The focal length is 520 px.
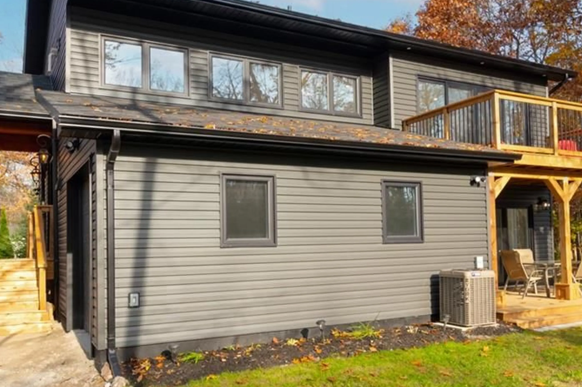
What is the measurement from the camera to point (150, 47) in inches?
353

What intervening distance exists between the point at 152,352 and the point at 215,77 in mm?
5147

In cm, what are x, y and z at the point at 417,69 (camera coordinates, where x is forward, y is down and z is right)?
(1123, -268, 275)

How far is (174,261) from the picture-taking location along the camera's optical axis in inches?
257

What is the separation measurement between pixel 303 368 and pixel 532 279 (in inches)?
232

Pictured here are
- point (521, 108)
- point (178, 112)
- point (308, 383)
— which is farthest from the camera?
point (521, 108)

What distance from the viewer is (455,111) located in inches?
398

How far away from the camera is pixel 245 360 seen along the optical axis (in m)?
6.24

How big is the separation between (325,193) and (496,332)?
129 inches

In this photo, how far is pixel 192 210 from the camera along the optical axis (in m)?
6.70

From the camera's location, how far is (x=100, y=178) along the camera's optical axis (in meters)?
6.17

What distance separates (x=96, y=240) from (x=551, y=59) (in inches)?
782

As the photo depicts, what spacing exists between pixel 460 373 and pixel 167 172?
4.14m

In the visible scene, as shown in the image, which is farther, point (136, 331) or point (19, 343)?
point (19, 343)

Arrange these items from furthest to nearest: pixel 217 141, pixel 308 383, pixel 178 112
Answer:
pixel 178 112
pixel 217 141
pixel 308 383

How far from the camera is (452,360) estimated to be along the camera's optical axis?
6138 mm

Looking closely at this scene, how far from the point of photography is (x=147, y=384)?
17.9ft

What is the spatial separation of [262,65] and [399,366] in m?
6.25

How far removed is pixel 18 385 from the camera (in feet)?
18.6

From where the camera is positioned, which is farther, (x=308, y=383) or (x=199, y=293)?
(x=199, y=293)

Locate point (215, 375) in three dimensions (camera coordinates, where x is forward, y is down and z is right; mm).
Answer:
(5713, 1969, -813)

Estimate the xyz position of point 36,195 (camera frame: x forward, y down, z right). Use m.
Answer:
(25.31, 0.07, -12.00)

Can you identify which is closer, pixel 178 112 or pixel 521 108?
pixel 178 112
